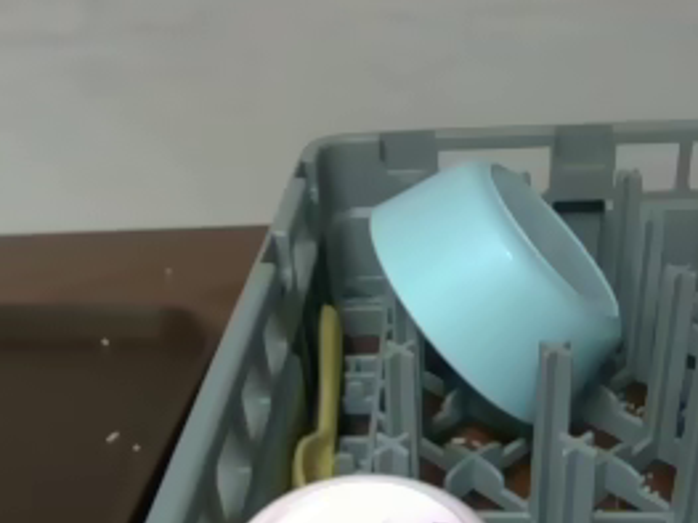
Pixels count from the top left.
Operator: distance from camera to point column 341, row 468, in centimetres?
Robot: Close to 35.4 cm.
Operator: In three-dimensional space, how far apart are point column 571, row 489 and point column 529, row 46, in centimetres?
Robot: It's about 37.8 cm.
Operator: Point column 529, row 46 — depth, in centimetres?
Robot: That's 56.0 cm.
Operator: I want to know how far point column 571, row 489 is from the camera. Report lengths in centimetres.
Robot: Roughly 24.4 cm from the viewpoint.
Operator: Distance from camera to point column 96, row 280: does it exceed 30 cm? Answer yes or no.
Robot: yes
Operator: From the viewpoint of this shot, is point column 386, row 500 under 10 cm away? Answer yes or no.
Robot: no
